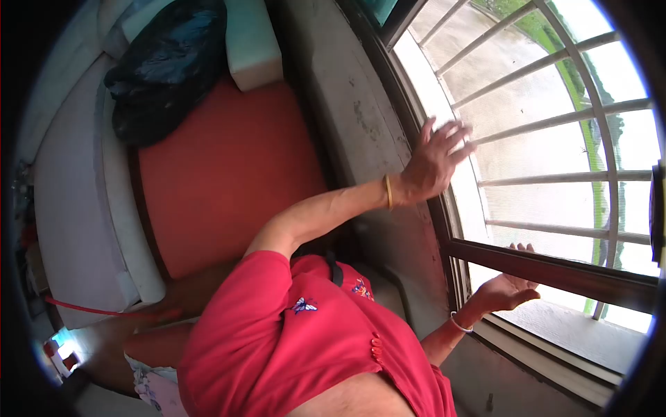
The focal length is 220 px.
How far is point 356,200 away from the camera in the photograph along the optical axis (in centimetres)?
32.5

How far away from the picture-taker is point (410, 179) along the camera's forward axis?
1.038 feet

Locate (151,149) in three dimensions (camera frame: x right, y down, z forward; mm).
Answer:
(-869, -293, 675)

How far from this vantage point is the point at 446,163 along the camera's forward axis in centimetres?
27.4

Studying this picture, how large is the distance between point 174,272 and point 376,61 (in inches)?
44.48

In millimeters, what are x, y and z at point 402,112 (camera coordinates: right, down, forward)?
(132, -211, 405)

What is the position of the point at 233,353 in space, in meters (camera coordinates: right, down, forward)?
(-0.089, 0.119, 0.136)

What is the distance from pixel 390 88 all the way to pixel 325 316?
44.4 centimetres

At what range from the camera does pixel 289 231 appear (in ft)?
0.969

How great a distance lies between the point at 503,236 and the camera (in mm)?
522

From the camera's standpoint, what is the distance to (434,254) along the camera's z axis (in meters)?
0.493

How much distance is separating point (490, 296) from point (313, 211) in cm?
32.5

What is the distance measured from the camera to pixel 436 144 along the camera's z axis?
0.284m

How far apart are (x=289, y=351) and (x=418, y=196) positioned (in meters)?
0.271

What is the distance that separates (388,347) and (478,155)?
1.797ft

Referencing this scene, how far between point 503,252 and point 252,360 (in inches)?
13.64

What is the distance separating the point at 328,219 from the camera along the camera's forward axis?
1.056 ft

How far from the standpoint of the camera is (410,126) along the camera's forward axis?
40.0 cm
